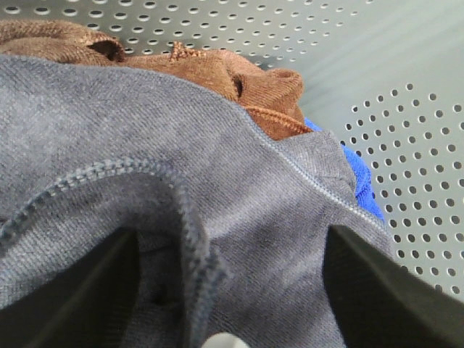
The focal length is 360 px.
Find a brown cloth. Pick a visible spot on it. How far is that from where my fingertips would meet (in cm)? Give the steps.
Where the fingertips would meet: at (230, 252), depth ≈ 12.1 cm
Brown cloth: at (254, 87), depth ≈ 19.7 cm
Ahead = object depth − fingertip depth = 19.7 − 12.1 = 7.6 cm
Right of the fingertips ≈ 1.3 cm
Down from the fingertips ≈ -7.1 cm
Straight-line distance = √(ahead² + right² + down²) = √(7.6² + 1.3² + (-7.1)²) = 10.5 cm
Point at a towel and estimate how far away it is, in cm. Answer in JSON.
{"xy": [239, 196], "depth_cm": 18.2}
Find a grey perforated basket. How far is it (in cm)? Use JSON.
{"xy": [413, 138], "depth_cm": 22.5}
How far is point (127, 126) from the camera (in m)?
0.140
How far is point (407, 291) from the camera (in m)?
0.079
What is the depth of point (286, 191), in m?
0.193
